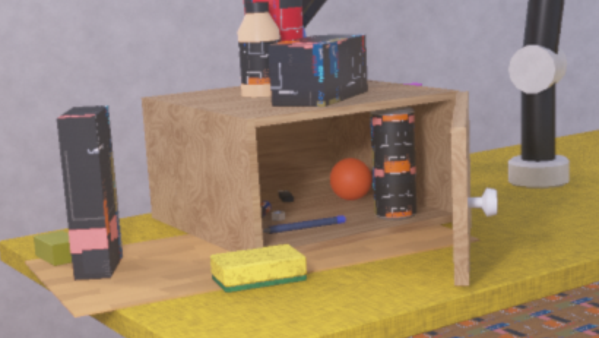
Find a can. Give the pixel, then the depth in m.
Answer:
(393, 163), 1.294 m

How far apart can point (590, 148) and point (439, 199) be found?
1.701 feet

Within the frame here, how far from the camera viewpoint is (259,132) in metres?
1.506

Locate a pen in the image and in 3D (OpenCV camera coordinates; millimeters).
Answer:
(304, 224), at (6, 66, 1289)

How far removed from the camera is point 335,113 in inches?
47.93

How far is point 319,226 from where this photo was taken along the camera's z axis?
1297mm

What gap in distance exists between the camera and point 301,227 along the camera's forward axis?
1288mm

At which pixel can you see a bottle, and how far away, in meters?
[256,49], 1.340 meters

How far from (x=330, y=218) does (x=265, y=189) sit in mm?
239

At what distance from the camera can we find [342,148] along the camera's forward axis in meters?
1.534

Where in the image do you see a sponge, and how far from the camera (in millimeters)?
(257, 268), 1093 millimeters

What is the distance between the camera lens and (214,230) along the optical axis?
1.276m

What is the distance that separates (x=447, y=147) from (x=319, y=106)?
192 mm

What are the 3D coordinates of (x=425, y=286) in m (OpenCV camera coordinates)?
(0.127, 0.117, 1.080)

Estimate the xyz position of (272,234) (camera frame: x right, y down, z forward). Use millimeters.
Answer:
(-32, 78, 1275)

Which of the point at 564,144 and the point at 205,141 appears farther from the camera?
the point at 564,144

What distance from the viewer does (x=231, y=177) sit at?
1.214 metres

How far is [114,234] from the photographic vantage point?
120.1 centimetres

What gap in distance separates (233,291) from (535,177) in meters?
0.570
